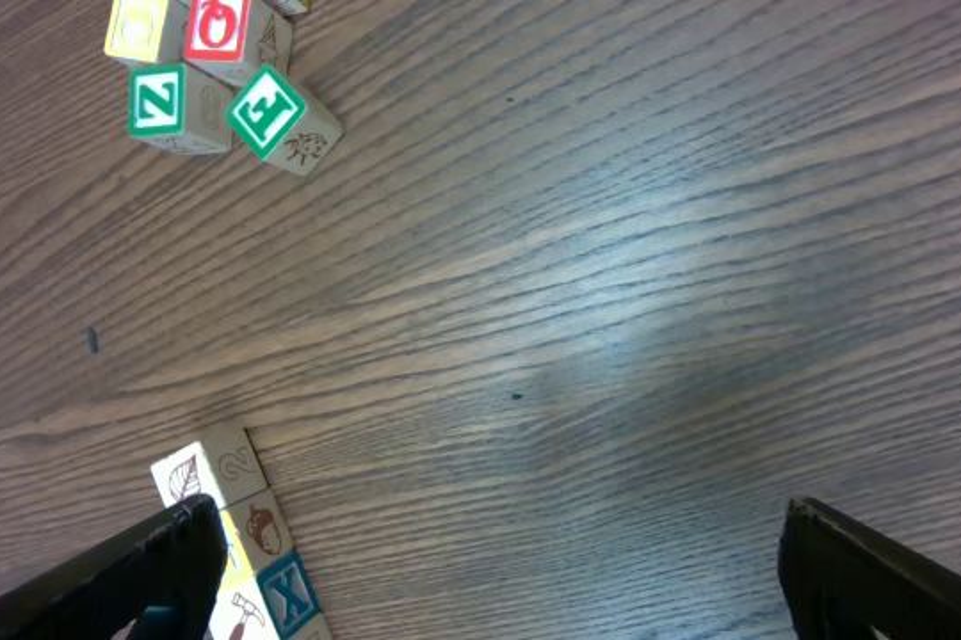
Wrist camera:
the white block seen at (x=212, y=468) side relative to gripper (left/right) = left
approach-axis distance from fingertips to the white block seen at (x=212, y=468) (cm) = 11.9
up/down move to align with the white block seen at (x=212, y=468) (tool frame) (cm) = 8.6 down
